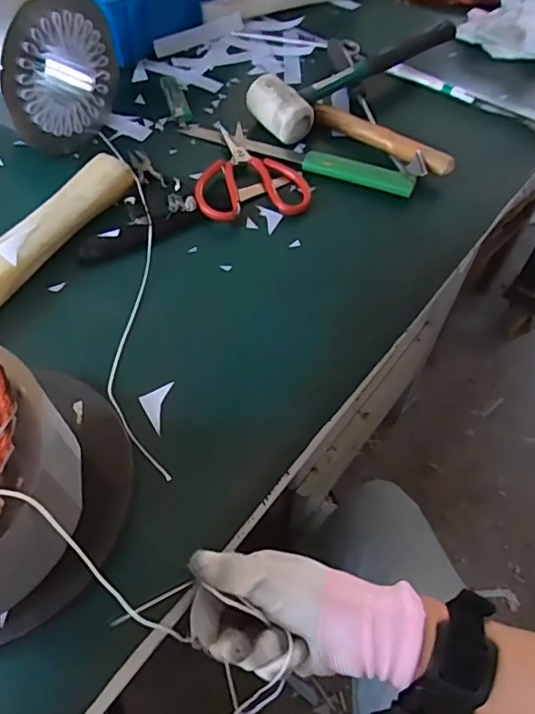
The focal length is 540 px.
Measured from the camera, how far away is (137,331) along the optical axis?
0.461 m

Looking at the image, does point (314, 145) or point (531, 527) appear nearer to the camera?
point (314, 145)

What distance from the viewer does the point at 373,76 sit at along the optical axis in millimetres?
647

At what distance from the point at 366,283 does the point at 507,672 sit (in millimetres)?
322

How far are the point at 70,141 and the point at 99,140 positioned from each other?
0.030m

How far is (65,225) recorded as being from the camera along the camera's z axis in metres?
0.491

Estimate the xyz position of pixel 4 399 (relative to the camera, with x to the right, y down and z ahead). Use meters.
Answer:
(-0.131, 0.021, 0.270)

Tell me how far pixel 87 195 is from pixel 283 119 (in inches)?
8.53

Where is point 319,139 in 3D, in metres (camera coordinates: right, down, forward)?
(0.059, -0.247, 0.615)

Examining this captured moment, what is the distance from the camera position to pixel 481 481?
1111mm

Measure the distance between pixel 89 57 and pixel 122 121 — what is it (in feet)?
0.240

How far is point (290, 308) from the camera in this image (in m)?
0.486

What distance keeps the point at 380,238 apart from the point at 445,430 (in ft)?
2.395

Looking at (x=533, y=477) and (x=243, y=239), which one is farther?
(x=533, y=477)

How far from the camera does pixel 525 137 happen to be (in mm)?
567

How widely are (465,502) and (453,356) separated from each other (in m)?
0.365

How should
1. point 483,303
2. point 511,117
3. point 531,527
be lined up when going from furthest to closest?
point 483,303, point 531,527, point 511,117

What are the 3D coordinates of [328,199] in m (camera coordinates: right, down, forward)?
(0.061, -0.159, 0.547)

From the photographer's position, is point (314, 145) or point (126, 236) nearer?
point (126, 236)

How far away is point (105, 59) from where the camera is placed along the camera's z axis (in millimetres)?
563

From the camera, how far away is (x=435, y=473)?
111.8 centimetres

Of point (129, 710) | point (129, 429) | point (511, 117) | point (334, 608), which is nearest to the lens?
point (334, 608)

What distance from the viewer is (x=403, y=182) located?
0.532 metres
